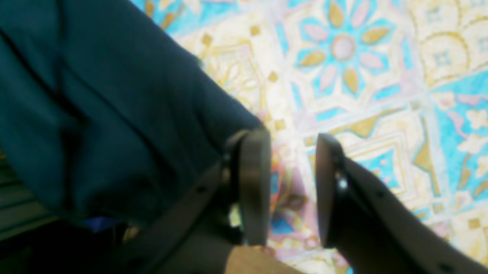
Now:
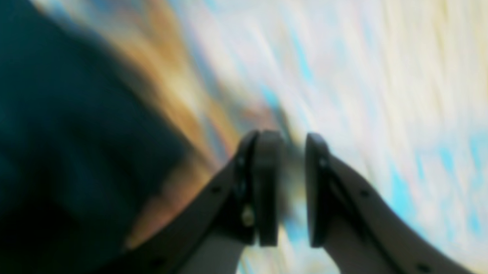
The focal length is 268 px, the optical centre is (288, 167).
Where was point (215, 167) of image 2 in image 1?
hidden
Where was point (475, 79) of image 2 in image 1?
out of view
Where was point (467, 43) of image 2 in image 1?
out of view
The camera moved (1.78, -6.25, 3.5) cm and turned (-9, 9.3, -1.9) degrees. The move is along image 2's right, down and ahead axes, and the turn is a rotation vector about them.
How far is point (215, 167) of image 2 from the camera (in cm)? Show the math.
In image 1: hidden, so can't triangulate
Depth by eye ~ 14.3 cm
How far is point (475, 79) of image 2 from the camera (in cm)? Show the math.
In image 1: out of view, so can't triangulate
Depth by eye ~ 14.2 cm
